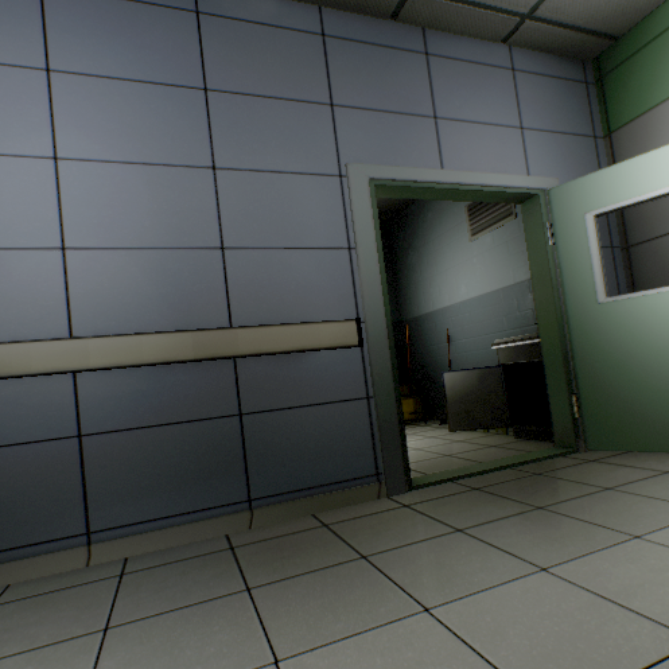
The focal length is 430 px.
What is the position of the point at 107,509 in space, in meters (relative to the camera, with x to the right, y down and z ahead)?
(-1.17, 0.90, 2.16)

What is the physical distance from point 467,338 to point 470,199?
2.53m

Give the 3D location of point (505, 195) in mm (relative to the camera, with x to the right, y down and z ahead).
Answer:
(1352, -1087, 3483)

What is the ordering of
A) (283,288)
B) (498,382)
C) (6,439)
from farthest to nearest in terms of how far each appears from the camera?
(498,382) → (283,288) → (6,439)

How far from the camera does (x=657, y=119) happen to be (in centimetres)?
347

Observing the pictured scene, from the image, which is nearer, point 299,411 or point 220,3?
point 299,411

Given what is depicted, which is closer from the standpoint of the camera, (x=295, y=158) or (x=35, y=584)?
(x=35, y=584)

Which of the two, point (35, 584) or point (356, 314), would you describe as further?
point (356, 314)

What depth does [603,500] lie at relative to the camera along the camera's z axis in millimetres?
2193

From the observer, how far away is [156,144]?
2515 mm

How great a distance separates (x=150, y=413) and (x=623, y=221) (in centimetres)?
400

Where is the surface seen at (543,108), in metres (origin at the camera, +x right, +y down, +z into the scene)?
(1.72, -1.85, 3.67)

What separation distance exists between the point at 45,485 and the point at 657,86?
494 cm

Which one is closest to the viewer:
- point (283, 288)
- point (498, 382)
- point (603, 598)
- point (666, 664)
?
point (666, 664)

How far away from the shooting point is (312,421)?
2603 mm

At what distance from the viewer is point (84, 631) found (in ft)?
4.77

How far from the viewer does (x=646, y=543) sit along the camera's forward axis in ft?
5.44

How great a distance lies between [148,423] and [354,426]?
1202mm

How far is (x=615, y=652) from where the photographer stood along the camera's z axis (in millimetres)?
1070

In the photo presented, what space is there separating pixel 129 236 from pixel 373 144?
1.71 m

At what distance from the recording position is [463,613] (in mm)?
1317

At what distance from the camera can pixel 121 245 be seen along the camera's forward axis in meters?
2.37

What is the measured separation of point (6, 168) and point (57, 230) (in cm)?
38
